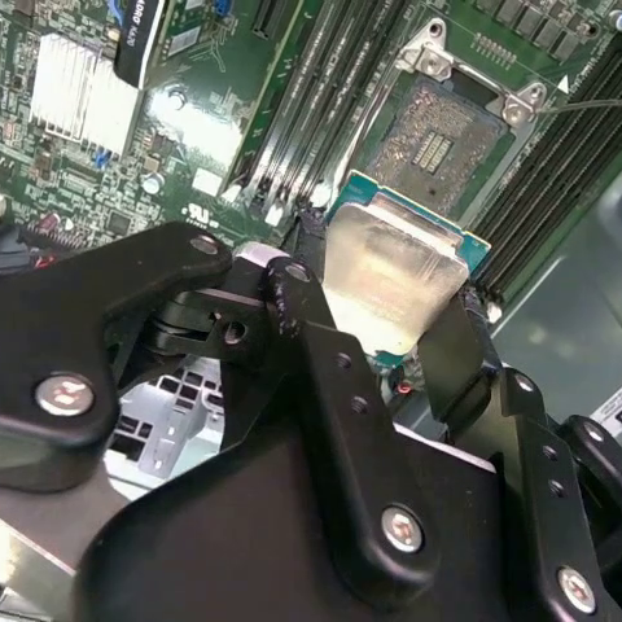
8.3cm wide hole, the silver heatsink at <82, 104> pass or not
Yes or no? Yes.
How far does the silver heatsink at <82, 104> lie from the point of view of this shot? 23.8cm.
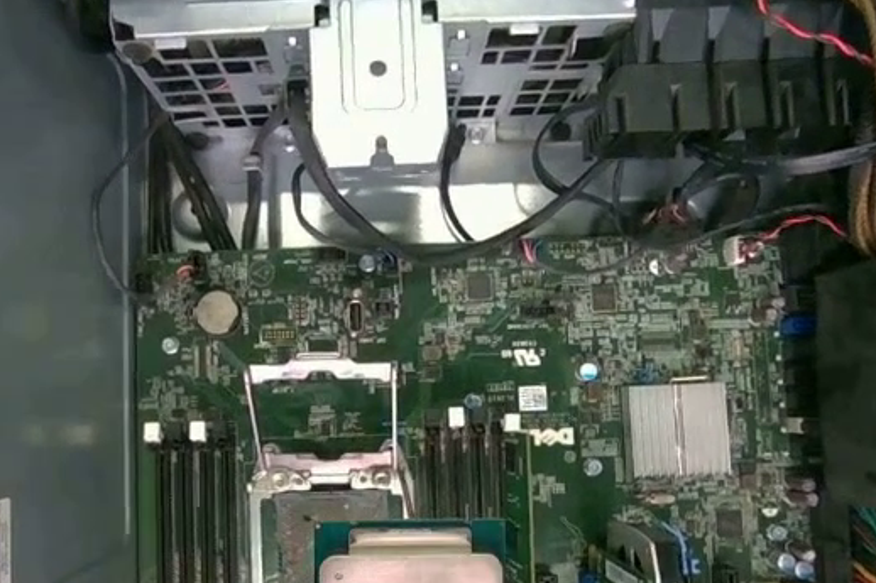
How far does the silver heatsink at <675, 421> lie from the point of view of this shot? 30.1cm.
